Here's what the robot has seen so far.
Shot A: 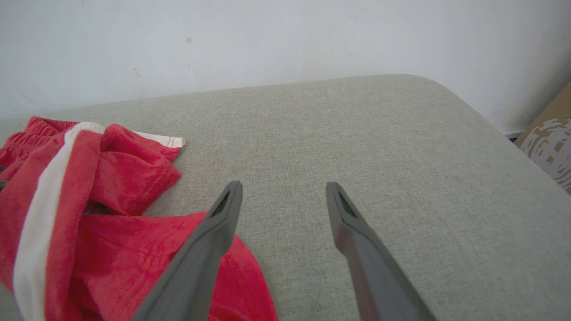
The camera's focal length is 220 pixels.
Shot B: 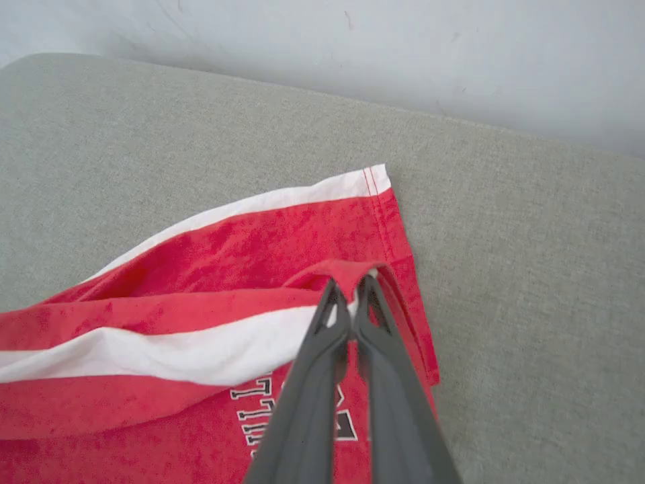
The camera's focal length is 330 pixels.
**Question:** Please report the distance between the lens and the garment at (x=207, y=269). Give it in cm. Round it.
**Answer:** 23 cm

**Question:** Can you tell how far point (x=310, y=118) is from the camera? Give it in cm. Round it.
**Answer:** 30 cm

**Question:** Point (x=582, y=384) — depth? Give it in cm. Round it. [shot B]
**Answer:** 15 cm

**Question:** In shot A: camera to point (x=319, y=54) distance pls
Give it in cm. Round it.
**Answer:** 44 cm

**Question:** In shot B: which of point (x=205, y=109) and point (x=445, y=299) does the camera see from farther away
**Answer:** point (x=205, y=109)

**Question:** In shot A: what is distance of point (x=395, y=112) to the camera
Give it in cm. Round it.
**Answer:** 28 cm

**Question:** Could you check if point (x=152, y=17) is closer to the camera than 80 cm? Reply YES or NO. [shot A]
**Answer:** YES

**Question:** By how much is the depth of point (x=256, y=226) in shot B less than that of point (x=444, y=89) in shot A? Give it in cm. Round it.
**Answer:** 8 cm

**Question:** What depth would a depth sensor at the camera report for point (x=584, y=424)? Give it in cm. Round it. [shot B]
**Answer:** 14 cm

